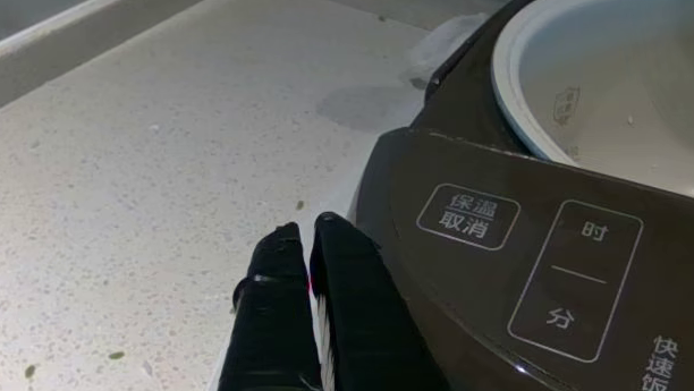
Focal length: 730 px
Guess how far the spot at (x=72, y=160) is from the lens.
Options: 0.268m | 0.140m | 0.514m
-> 0.514m
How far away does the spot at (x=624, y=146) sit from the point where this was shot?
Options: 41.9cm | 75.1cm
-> 41.9cm
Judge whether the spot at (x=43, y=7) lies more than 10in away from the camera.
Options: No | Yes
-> Yes
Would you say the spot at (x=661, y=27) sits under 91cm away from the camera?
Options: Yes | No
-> Yes
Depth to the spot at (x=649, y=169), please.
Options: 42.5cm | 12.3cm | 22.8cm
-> 42.5cm
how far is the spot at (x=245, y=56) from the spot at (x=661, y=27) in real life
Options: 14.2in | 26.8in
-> 14.2in
